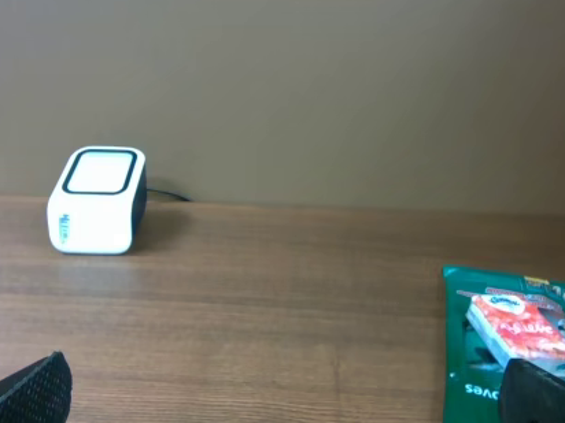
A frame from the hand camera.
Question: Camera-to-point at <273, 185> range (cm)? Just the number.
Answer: 63.8

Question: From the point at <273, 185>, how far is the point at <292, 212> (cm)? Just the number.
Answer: 4.9

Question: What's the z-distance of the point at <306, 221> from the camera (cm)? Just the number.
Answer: 60.6

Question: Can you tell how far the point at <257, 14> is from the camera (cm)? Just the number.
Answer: 54.2

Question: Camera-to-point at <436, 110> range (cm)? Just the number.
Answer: 59.8

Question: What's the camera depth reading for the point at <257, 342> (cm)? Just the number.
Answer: 38.1

